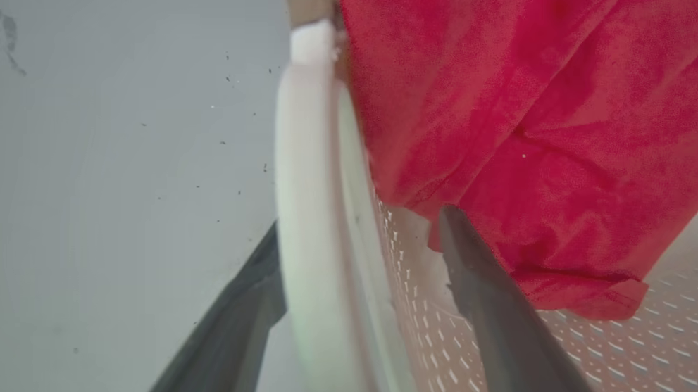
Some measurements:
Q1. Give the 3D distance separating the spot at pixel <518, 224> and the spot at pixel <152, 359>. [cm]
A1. Approximately 27.4 centimetres.

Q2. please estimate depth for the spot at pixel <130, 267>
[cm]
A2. Approximately 26.1 centimetres.

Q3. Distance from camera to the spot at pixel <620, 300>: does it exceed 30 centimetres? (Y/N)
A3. N.

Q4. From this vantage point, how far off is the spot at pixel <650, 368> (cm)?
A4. Approximately 17.1 centimetres.

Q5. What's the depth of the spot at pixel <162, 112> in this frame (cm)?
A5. Approximately 24.5 centimetres.

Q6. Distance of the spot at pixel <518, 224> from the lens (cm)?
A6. Approximately 18.8 centimetres.

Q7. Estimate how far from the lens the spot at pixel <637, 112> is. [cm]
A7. Approximately 15.0 centimetres.

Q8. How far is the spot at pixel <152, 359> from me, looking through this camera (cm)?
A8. Approximately 26.4 centimetres.

